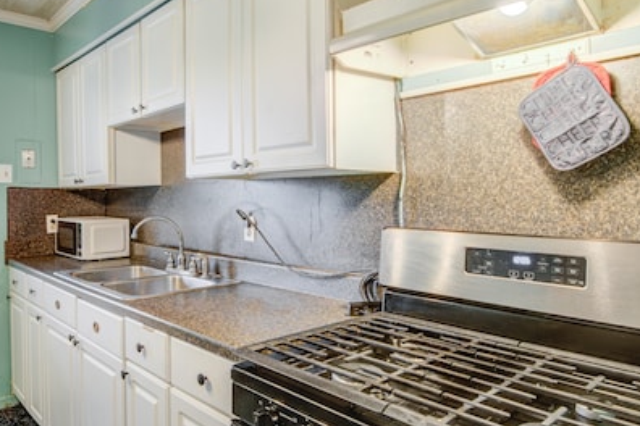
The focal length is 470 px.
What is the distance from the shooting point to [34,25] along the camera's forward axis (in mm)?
2757

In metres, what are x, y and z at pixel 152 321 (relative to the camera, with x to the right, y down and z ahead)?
(-0.53, 0.35, 1.42)

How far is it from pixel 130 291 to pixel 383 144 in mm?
1452

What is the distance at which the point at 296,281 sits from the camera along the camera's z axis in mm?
1825

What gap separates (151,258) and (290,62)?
1.66 meters

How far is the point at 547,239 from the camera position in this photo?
1.23m

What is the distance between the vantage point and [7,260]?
264cm

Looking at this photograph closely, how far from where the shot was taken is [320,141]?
1.36 m

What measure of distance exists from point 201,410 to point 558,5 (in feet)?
4.29

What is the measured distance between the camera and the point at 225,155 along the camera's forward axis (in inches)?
64.8

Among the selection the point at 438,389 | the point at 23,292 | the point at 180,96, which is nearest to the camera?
the point at 438,389

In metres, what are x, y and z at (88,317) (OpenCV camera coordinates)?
(-0.95, 0.43, 1.79)

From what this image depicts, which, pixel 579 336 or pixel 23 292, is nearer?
pixel 579 336

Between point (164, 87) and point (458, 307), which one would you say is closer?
point (458, 307)

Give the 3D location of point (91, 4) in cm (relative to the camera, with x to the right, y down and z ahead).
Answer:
(-127, -116, 241)

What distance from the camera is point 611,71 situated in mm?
1223

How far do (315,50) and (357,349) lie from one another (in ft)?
2.71

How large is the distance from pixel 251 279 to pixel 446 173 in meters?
0.95

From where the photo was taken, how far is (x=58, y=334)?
2.04 meters

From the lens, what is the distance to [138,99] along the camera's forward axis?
81.6 inches

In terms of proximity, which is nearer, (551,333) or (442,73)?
(551,333)

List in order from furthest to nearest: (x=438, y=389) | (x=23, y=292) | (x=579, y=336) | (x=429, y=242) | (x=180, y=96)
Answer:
(x=23, y=292), (x=180, y=96), (x=429, y=242), (x=579, y=336), (x=438, y=389)

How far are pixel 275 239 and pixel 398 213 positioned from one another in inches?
23.6
